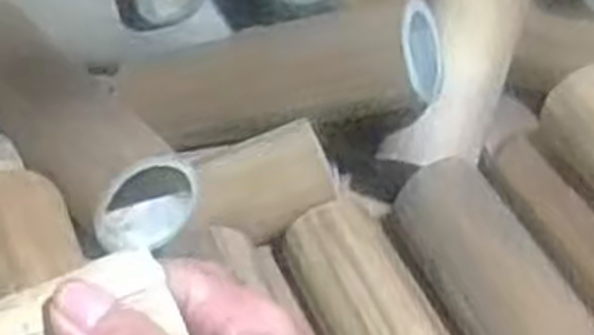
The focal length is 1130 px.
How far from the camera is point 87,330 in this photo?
0.351 meters

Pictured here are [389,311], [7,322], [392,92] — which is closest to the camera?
[7,322]

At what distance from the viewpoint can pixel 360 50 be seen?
58.7 cm

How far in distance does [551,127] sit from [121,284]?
30.5 centimetres

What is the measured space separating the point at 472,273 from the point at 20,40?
0.259 metres

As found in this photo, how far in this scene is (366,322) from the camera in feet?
1.732

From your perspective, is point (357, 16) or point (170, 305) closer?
point (170, 305)

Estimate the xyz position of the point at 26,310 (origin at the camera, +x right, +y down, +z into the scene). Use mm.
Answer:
(-85, 45, 367)

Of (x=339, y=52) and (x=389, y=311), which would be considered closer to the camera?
(x=389, y=311)

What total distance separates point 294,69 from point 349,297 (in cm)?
14.5

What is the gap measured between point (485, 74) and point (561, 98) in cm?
5.3

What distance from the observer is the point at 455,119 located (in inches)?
24.39

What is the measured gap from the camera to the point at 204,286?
0.376m

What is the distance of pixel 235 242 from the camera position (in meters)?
0.549

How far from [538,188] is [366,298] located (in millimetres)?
135

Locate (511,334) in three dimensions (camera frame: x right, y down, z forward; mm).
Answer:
(100, 78, 523)

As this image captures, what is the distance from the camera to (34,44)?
0.590 metres

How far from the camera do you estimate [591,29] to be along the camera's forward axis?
0.627 metres

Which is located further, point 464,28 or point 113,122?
point 464,28

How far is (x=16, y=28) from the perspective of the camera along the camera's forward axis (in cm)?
59.7

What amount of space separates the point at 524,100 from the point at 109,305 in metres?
0.368

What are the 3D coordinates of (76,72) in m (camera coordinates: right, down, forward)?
(-0.110, -0.048, 0.578)

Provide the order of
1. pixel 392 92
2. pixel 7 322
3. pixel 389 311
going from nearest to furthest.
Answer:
pixel 7 322 < pixel 389 311 < pixel 392 92
